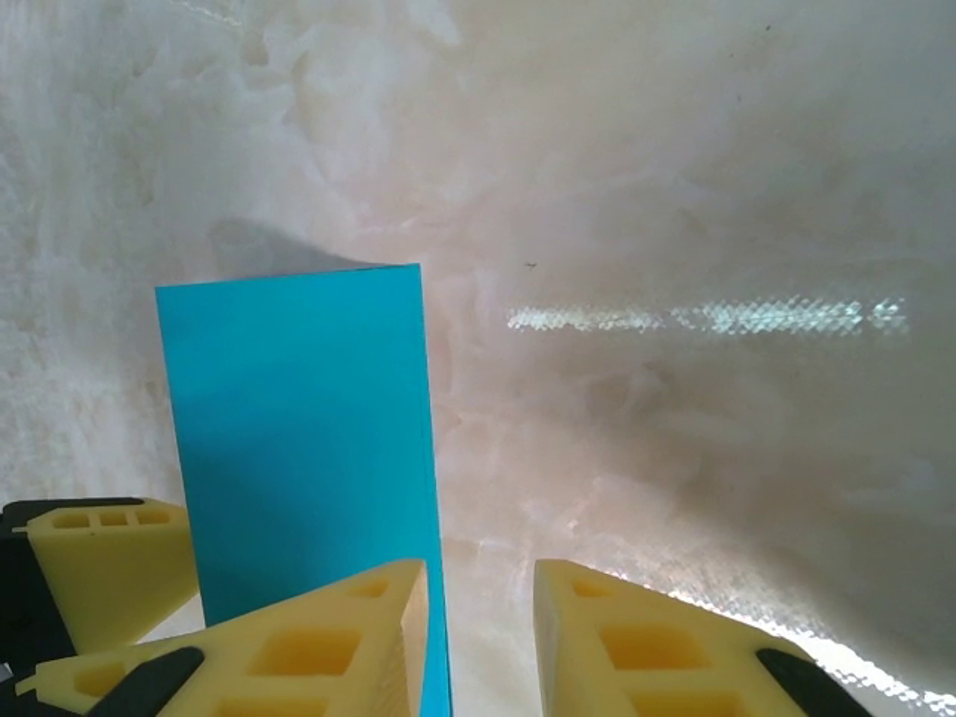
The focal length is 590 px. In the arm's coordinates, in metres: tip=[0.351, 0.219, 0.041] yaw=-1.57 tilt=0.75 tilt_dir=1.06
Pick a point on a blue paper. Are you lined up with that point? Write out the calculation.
Blue paper: at (314, 417)
Going straight down, the gripper lands at: (580, 526)
Offset right in the image: about -0.066 m
Offset up in the image: about 0.016 m
Image right, in the arm's axes = (cos(yaw), sin(yaw)) = (cos(-1.57), sin(-1.57)) = (0.001, -1.000)
Image up, in the arm's axes = (-sin(yaw), cos(yaw)) = (1.000, 0.001)
Move = offset right * image right + offset up * image up = -0.066 * (0.001, -1.000) + 0.016 * (1.000, 0.001) = (0.016, 0.066) m
Goal = tip + move = (0.351, 0.219) + (0.016, 0.066) = (0.367, 0.285) m
Distance to move = sqrt(0.016^2 + 0.066^2) = 0.068 m
Lined up (within 0.02 m)? 0.068 >= 0.02, so no
